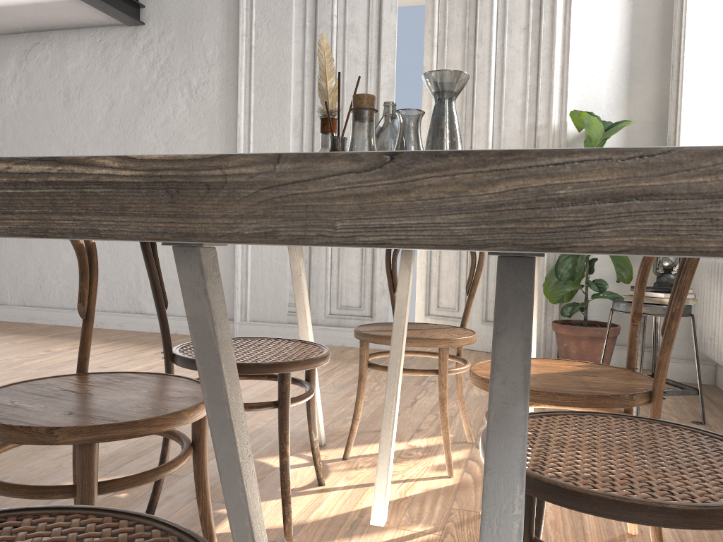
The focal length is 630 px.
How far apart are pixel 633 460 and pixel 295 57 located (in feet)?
14.1

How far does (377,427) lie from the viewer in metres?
2.58

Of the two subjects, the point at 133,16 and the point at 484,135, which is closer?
the point at 484,135

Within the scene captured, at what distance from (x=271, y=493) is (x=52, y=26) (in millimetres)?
4773

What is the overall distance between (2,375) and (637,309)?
3191 millimetres

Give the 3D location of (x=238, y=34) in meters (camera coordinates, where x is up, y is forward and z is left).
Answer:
(1.82, 4.70, 0.92)

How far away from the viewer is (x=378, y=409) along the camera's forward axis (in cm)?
286

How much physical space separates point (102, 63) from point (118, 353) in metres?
2.53

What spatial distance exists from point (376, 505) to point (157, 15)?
14.9 feet

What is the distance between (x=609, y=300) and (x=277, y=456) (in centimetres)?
275

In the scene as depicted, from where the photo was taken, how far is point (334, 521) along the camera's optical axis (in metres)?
1.69

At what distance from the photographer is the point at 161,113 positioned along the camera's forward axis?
4.97 metres

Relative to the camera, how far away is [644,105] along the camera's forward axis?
4000 mm

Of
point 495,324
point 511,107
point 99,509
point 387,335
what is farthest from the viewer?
point 511,107

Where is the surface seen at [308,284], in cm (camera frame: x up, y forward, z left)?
(-6, 473, 40)

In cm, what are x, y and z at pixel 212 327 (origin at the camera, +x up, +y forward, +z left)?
(-6, 77, 18)

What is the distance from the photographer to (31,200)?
228 mm

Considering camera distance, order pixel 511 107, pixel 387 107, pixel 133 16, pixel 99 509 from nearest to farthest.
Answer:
pixel 99 509
pixel 387 107
pixel 511 107
pixel 133 16

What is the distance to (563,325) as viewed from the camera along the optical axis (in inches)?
145

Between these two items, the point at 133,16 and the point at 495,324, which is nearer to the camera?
the point at 495,324

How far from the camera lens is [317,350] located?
70.5 inches

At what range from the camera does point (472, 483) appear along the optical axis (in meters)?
1.99

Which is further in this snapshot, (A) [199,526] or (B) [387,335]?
(B) [387,335]
